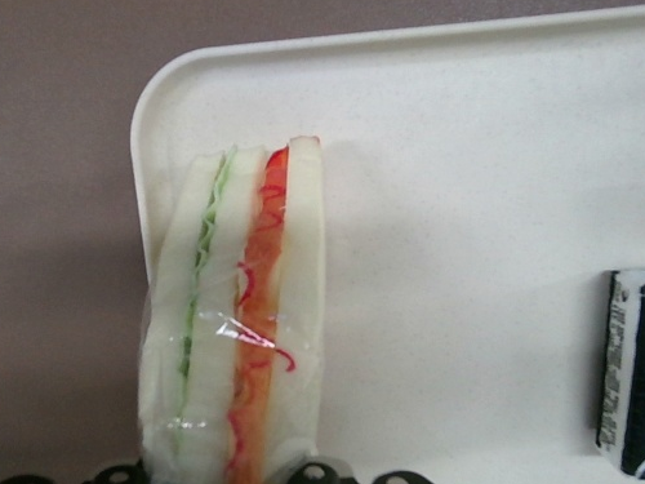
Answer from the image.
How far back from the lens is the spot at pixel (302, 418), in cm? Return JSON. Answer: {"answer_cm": 11.7}
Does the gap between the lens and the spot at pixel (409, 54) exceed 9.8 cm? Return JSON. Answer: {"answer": true}
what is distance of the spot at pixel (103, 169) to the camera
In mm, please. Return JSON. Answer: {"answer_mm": 206}
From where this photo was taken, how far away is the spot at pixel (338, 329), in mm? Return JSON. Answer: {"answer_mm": 211}
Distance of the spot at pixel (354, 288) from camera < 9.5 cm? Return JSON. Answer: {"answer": false}
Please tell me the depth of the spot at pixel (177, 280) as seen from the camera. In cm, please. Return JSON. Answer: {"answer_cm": 12.6}
